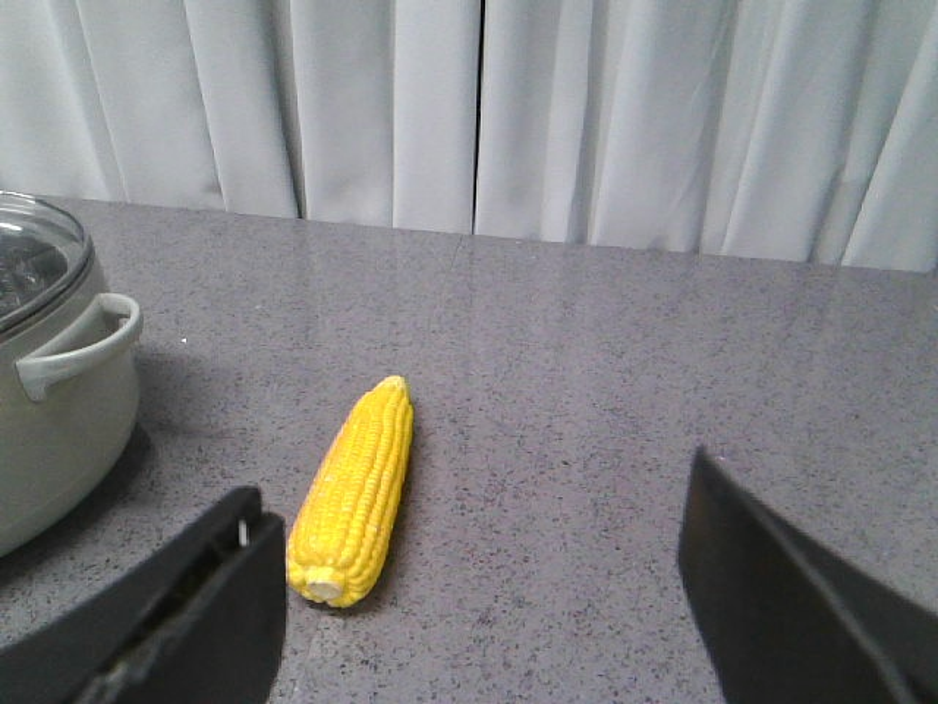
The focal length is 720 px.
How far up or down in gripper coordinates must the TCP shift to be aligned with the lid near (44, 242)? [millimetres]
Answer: 35 millimetres down
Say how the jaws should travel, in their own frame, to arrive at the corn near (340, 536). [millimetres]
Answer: 67 millimetres to the left, 152 millimetres down, 208 millimetres forward
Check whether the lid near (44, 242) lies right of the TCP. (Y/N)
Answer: N
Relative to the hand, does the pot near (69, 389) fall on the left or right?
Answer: left
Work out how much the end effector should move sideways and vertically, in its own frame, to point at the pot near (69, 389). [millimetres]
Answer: 213 millimetres to the left, 90 millimetres down
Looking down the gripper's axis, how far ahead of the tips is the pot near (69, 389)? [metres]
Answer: about 0.25 metres
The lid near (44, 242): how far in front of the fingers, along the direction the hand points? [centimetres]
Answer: about 35 centimetres
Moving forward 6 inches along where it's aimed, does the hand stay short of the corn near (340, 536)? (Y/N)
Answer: Y
